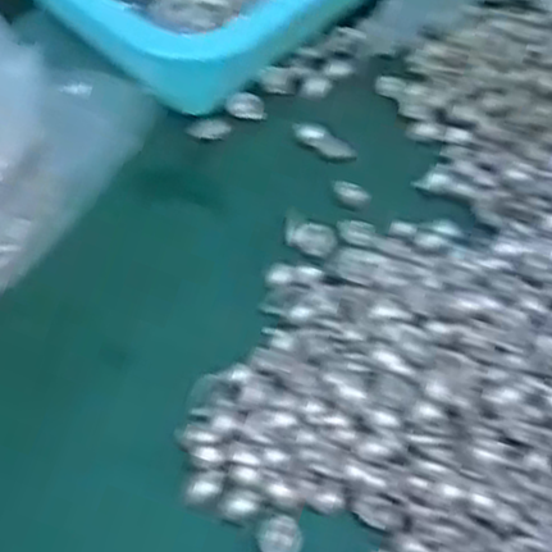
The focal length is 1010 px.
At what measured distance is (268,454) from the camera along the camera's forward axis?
35.2 centimetres

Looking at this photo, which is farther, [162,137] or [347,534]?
[162,137]

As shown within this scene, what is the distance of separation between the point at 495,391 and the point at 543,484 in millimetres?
34

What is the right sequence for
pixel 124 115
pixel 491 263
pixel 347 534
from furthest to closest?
pixel 124 115 → pixel 491 263 → pixel 347 534

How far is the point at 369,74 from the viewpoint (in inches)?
17.64

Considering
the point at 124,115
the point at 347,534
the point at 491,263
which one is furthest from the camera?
the point at 124,115

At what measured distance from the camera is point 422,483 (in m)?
0.35

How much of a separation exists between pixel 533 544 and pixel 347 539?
6.0 cm

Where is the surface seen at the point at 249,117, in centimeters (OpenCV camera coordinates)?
(-1.2, -6.9, 43.2)

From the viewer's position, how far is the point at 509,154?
0.42 meters

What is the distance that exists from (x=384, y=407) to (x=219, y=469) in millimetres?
60

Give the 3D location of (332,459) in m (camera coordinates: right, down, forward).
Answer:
(0.019, 0.062, 0.350)

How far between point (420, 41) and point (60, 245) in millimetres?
187

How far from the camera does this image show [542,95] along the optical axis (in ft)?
1.36

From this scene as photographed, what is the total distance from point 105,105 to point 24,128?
37mm

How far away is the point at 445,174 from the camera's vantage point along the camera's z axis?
416 millimetres

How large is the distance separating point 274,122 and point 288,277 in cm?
7.9

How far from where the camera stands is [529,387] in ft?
1.18

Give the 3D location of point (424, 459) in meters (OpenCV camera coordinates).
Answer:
(0.050, 0.062, 0.349)

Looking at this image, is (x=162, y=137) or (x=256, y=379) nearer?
(x=256, y=379)

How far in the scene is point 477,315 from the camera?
1.201ft

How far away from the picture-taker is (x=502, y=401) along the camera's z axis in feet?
1.16

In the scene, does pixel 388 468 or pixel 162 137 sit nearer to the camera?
pixel 388 468
